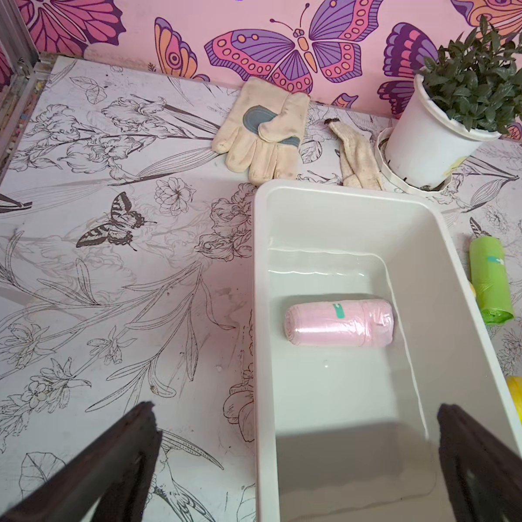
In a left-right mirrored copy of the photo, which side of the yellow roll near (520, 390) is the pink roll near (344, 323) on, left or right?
right
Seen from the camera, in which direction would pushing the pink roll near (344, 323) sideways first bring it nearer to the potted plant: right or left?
right
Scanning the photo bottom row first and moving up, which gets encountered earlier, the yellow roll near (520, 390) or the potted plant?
the yellow roll
